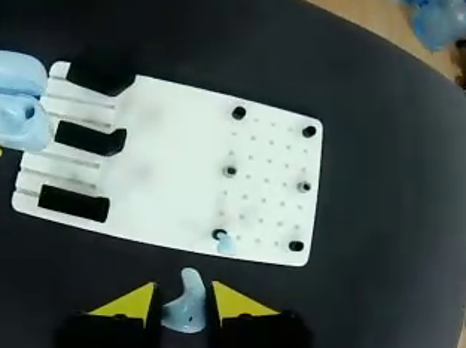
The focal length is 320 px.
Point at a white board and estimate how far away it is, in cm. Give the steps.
Position in the image: (171, 189)
Edges: (156, 244), (193, 88)
Size in the image = √((193 − 156)² + (244 − 88)²) = 160 px
Real size ≈ 15.7 cm
Depth = focal length × real size ÷ size in the image = 320 × 15.7 ÷ 160 = 31.4 cm
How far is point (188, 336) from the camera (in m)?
0.277
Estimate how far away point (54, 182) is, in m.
0.273
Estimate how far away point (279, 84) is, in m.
0.337
